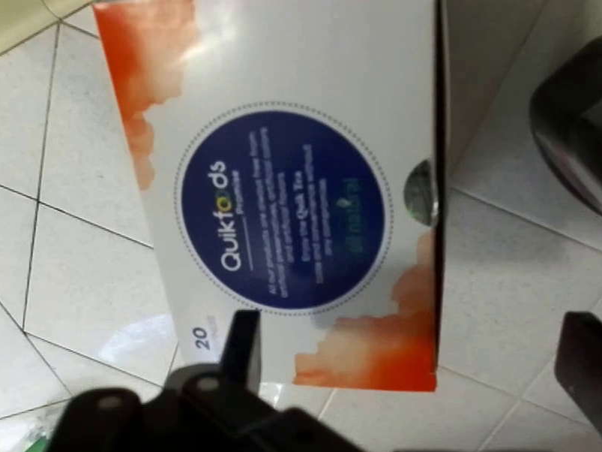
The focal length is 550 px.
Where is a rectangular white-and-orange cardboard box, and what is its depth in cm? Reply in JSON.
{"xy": [283, 92], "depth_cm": 15.4}
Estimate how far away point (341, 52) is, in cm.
14.6
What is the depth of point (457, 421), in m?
0.37
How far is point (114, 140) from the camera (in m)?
0.31
